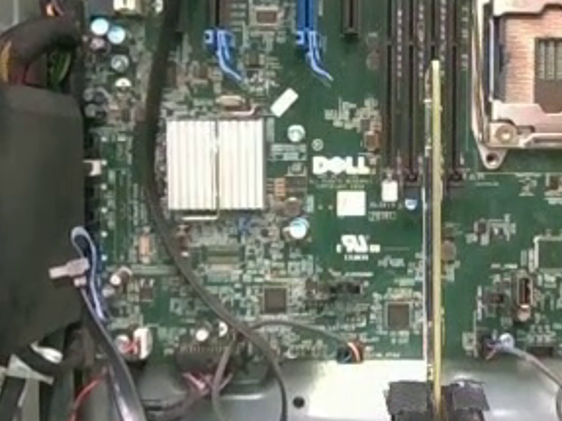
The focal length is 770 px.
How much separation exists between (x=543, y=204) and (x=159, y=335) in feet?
0.636

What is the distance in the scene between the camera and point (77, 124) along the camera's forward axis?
34.7cm

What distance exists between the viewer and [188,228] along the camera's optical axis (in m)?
0.371

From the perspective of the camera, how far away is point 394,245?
0.366 metres

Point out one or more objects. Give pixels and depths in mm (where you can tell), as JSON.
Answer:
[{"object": "ram", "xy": [437, 233]}, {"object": "empty silver processor socket", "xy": [547, 65], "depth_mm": 349}, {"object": "green motherboard", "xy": [355, 263], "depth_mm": 369}]

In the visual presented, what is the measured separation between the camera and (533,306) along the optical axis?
1.186ft

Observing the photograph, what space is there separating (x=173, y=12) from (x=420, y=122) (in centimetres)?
12.3

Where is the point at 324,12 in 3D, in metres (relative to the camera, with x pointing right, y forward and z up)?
(0.021, 0.360, 0.093)

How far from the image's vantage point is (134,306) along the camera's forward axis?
382 mm

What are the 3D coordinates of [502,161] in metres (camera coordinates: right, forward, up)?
(0.106, 0.358, 0.023)

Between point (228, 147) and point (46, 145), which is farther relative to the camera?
point (228, 147)

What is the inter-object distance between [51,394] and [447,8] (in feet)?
0.816

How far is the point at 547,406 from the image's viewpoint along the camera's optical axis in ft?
1.225

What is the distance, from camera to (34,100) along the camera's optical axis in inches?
12.01

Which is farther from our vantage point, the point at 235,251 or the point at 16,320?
the point at 235,251

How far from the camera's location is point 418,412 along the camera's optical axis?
0.137 metres

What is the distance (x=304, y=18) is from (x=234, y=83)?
4.5 centimetres
